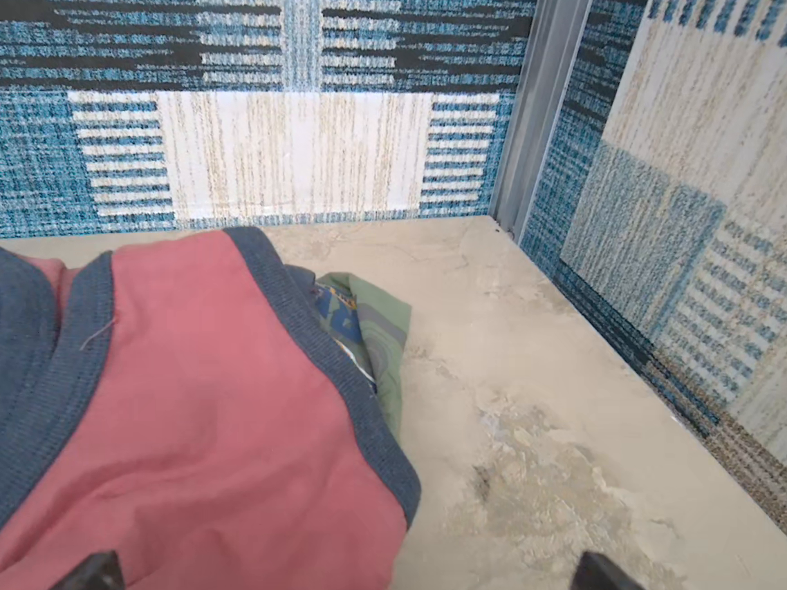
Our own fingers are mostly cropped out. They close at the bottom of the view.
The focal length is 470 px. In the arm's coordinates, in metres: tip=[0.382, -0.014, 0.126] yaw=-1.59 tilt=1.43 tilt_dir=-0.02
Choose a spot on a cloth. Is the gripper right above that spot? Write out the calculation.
Cloth: pixel (232, 469)
Where the gripper would land: below the picture
Gap right in the picture ~ -0.035 m
Gap up in the picture ~ 0.052 m
Picture right, in the arm's axes = (cos(yaw), sin(yaw)) = (cos(-1.59), sin(-1.59)) = (-0.019, -1.000)
Picture up, in the arm's axes = (-sin(yaw), cos(yaw)) = (1.000, -0.019)
Move = gap right * picture right + gap up * picture up = -0.035 * (-0.019, -1.000) + 0.052 * (1.000, -0.019) = (0.053, 0.034) m
Target = tip + move = (0.382, -0.014) + (0.053, 0.034) = (0.435, 0.020) m
Distance to move = sqrt(0.053**2 + 0.034**2) = 0.063 m
Lined up (within 0.02 m)? 0.063 >= 0.02, so no
